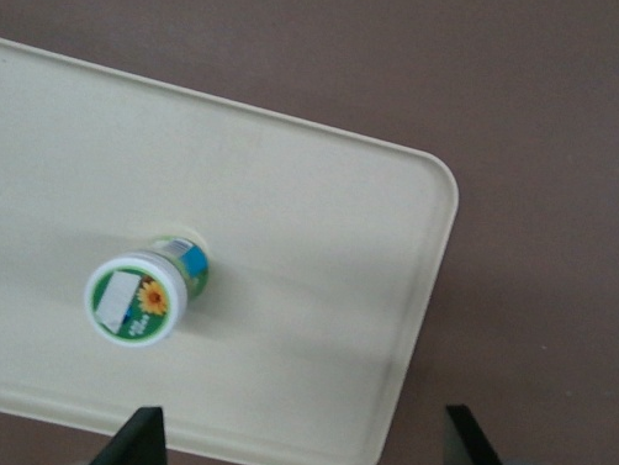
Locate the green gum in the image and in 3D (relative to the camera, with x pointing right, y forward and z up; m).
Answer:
(142, 295), at (-0.094, 0.273, -0.036)

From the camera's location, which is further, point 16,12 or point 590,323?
point 590,323

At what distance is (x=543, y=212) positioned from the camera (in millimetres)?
347

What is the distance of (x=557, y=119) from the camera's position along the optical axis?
33.6 centimetres

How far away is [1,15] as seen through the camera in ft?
1.098

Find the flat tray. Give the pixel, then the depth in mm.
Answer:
(307, 357), 368 mm

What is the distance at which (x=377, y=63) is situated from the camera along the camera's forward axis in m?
0.333

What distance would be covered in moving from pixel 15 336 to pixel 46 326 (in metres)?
0.025

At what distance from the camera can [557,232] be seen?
34.9 centimetres

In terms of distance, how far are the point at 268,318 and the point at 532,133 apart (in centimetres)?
23.9

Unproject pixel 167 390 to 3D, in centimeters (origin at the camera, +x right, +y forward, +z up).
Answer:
(-11.2, 37.5, -12.4)

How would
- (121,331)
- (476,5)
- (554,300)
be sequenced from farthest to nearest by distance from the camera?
1. (554,300)
2. (476,5)
3. (121,331)

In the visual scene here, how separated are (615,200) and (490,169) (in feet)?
0.330

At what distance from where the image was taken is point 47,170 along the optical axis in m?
0.350

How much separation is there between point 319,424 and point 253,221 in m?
0.172

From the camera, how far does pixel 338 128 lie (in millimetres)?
341

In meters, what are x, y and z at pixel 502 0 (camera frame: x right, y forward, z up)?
(0.133, 0.324, 0.160)

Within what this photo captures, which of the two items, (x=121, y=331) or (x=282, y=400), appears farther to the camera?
(x=282, y=400)

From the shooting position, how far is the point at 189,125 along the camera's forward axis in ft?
1.122
